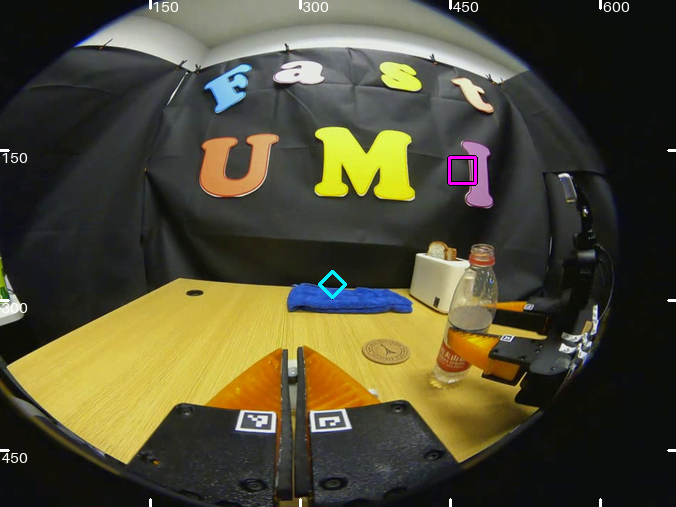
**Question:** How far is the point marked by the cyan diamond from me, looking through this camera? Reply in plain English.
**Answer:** From the viewpoint of this photo, the point marked by the cyan diamond is 76.6 cm away.

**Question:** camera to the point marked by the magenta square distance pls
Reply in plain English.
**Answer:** The scene depth at the point marked by the magenta square is 71.4 cm.

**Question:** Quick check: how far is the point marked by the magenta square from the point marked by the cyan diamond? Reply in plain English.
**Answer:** In the real scene, the point marked by the magenta square and the point marked by the cyan diamond are separated by 70.1 cm, point to point.

